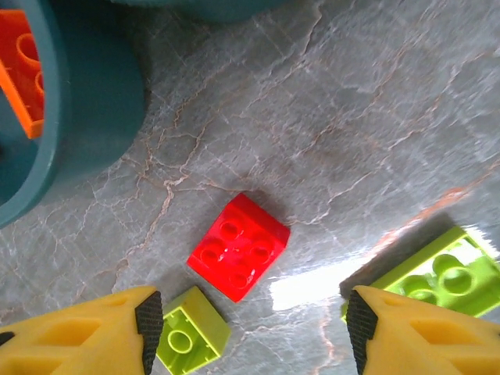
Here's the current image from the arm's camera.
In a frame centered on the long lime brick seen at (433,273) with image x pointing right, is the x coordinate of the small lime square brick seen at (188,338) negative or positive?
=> negative
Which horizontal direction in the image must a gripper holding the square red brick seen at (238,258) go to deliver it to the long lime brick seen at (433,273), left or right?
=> right
